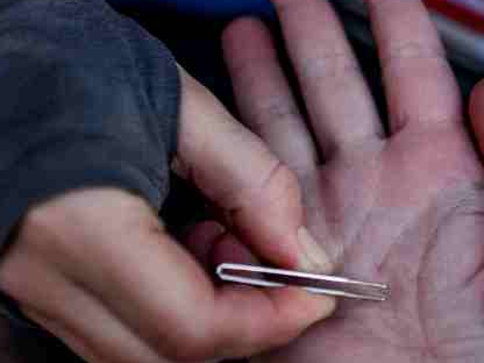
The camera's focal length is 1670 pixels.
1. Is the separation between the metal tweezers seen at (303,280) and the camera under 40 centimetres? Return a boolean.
False
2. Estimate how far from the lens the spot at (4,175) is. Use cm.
Approx. 50.0 centimetres.
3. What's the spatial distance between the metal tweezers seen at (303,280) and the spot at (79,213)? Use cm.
Approx. 8.4 centimetres.
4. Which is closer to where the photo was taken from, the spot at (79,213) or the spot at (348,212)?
The spot at (79,213).
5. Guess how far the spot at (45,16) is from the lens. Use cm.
Approx. 53.0 centimetres.
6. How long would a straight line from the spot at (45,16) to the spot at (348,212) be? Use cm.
Approx. 12.9 centimetres.
